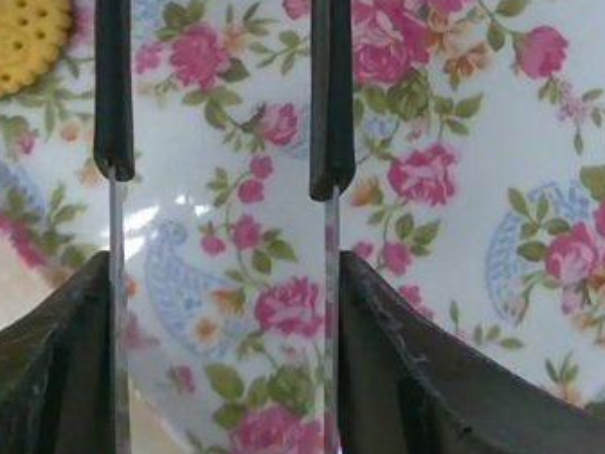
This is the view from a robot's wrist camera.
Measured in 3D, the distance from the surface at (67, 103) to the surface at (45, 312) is 11.9cm.
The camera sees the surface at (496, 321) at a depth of 23.0cm.
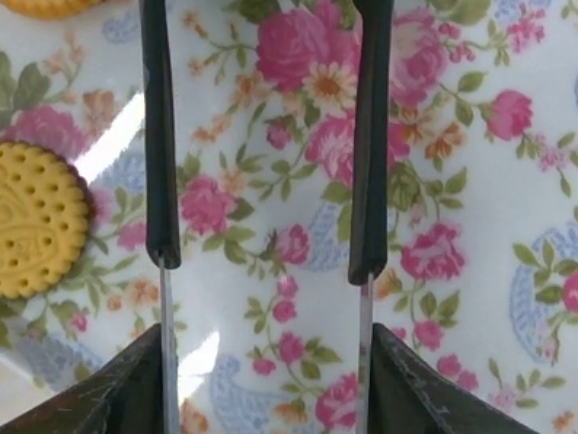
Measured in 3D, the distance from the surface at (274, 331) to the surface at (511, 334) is 7.4cm.
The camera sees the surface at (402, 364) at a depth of 11.4cm.
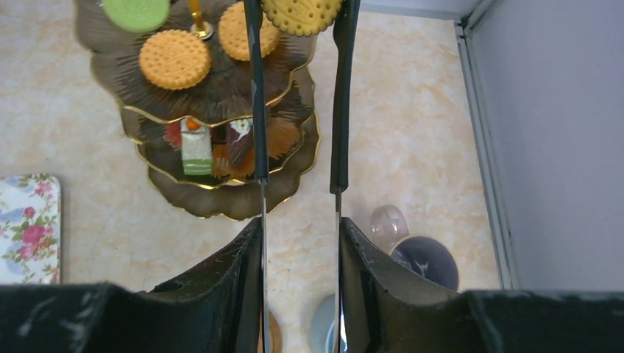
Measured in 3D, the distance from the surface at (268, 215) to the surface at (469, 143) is 35.3cm.
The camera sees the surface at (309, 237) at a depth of 45.1cm.
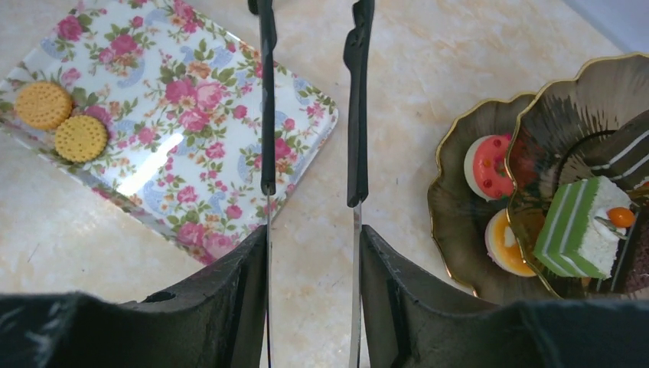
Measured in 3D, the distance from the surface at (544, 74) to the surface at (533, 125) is 22.2cm.
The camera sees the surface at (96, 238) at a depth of 32.3cm.
